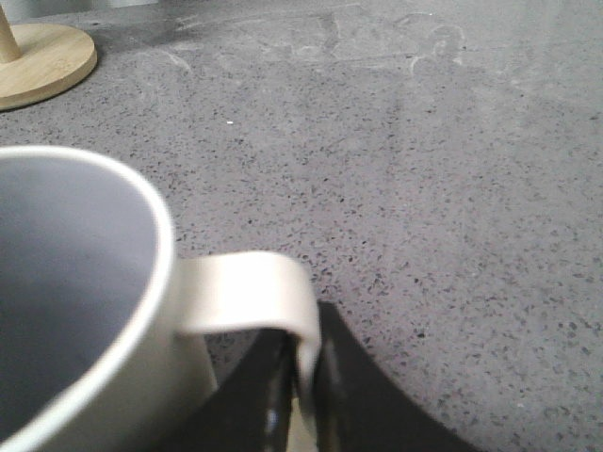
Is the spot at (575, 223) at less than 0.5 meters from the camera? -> yes
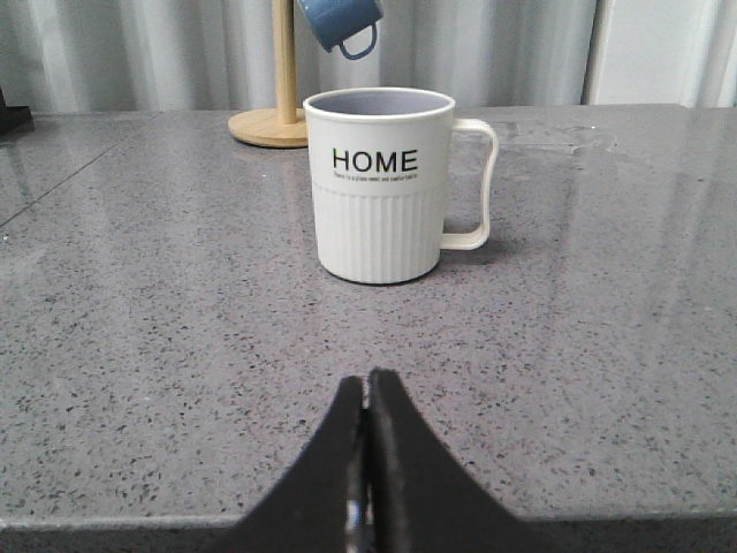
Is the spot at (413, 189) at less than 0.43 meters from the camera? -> yes
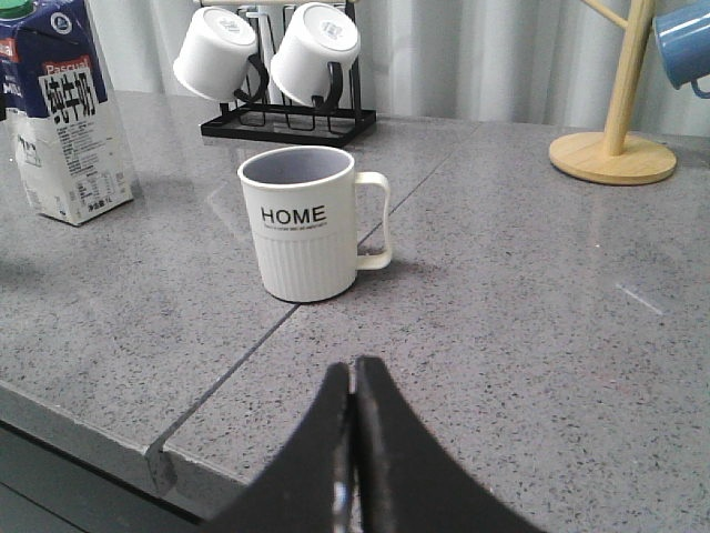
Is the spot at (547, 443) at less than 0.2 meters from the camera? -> no
